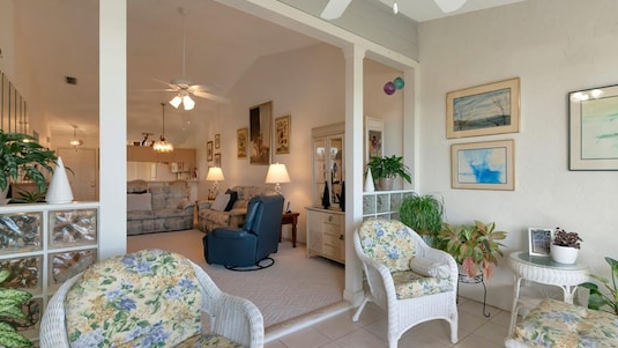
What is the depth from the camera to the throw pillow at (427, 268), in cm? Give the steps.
Opposite edges: (409, 265), (450, 270)
Physical size across the line of sight ~ 32.6 cm
Apparent size = sqrt((450 - 409)**2 + (270 - 265)**2) = 41 px
Focal length ~ 300 px
Depth = focal length * physical size / apparent size = 300 * 32.6 / 41 = 238.5 cm
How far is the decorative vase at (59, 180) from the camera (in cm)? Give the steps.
Opposite edges: (59, 156), (59, 204)
Physical size across the line of sight ~ 23.9 cm
Apparent size = 204 - 156 = 48 px
Depth = focal length * physical size / apparent size = 300 * 23.9 / 48 = 149.4 cm
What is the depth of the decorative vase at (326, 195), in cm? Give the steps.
Opposite edges: (325, 181), (326, 209)
Physical size across the line of sight ~ 40.6 cm
Apparent size = sqrt((326 - 325)**2 + (209 - 181)**2) = 28 px
Depth = focal length * physical size / apparent size = 300 * 40.6 / 28 = 435.0 cm
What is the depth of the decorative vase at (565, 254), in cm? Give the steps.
Opposite edges: (550, 253), (578, 257)
Physical size across the line of sight ~ 20.2 cm
Apparent size = sqrt((578 - 550)**2 + (257 - 253)**2) = 28 px
Depth = focal length * physical size / apparent size = 300 * 20.2 / 28 = 216.4 cm
